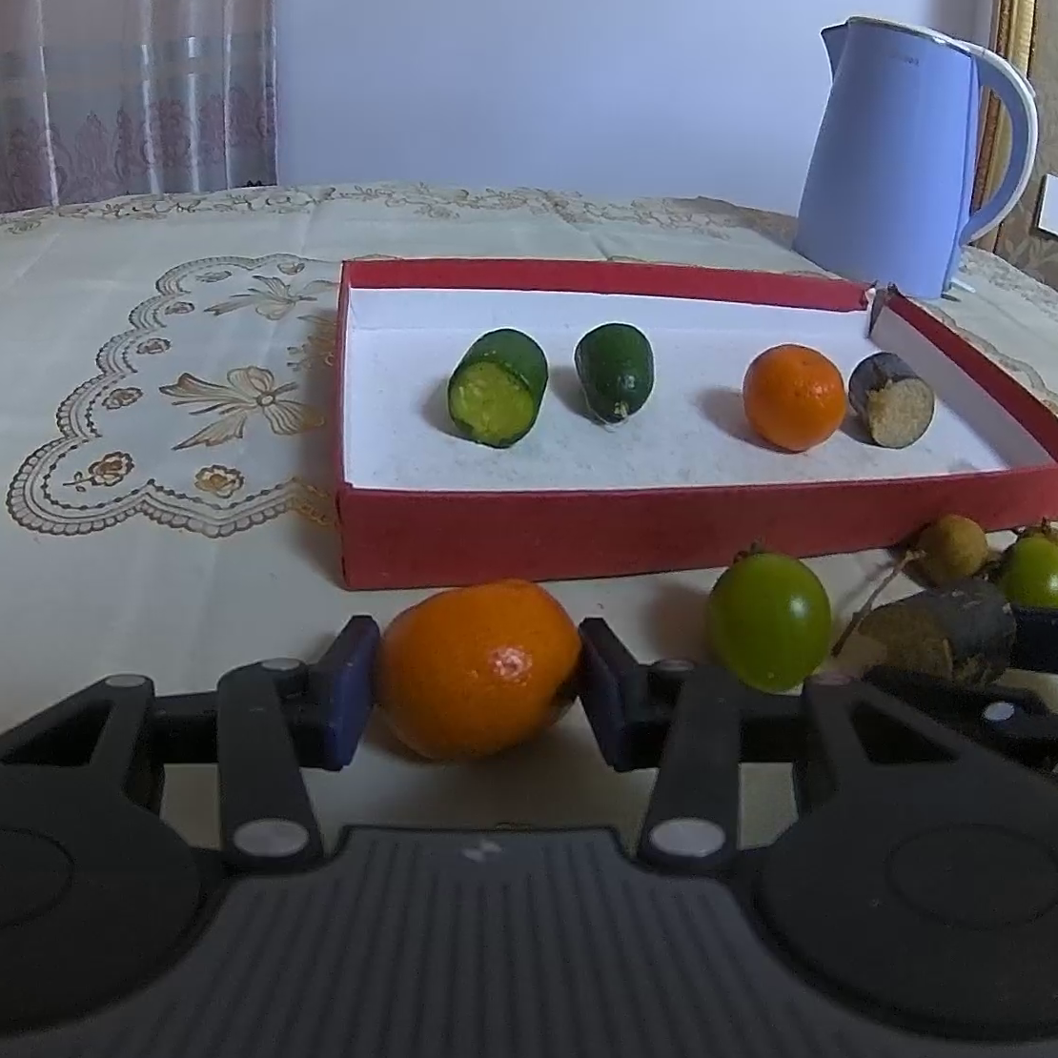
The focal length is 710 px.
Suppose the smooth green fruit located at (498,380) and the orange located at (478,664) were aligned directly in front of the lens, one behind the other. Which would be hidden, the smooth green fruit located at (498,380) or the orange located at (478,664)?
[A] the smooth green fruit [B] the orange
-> A
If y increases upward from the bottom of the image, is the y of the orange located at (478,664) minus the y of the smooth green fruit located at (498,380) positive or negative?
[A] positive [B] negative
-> B
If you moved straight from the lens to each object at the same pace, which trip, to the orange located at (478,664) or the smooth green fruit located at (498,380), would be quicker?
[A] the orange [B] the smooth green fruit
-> A
